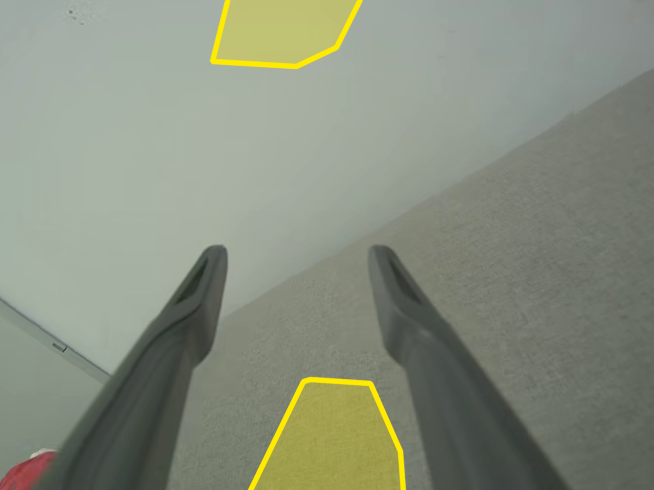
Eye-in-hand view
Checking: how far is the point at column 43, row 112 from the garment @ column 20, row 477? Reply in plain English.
Straight-line distance, the point at column 43, row 112 to the garment @ column 20, row 477: 604 mm.

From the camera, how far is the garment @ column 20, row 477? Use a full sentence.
From the lens, the garment @ column 20, row 477 is about 456 mm away.

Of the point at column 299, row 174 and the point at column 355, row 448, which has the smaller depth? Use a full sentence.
Of the two, the point at column 299, row 174 and the point at column 355, row 448, the one nearest the camera is the point at column 355, row 448.

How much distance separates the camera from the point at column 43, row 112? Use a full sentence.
The point at column 43, row 112 is at a depth of 588 mm.

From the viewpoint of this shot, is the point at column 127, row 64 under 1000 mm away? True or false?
True.

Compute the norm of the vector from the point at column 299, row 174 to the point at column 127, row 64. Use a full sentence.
The 3D distance between the point at column 299, row 174 and the point at column 127, row 64 comes to 337 mm.

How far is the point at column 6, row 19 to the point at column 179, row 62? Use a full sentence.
distance from the point at column 6, row 19 to the point at column 179, row 62 is roughly 308 mm

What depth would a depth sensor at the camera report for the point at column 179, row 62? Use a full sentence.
The image puts the point at column 179, row 62 at a depth of 536 mm.

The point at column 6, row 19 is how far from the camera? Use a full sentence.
The point at column 6, row 19 is at a depth of 508 mm.

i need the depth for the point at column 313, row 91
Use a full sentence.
The camera is separated from the point at column 313, row 91 by 549 mm.

